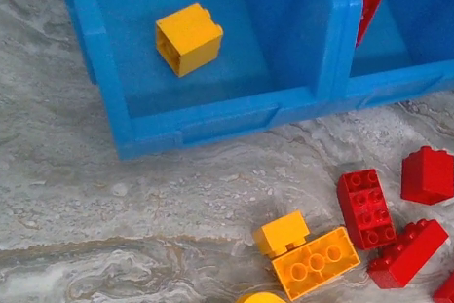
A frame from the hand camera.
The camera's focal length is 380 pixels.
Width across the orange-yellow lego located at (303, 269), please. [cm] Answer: 3.1 cm, roughly.
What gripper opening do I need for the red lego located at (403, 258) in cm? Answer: About 2.7 cm.
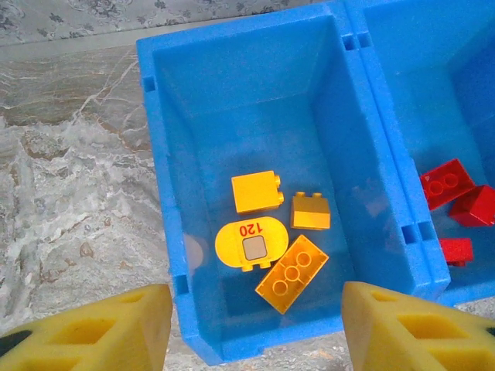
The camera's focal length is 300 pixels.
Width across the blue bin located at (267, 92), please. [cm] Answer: 15.2 cm, roughly.
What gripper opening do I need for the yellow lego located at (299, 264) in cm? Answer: About 3.2 cm.
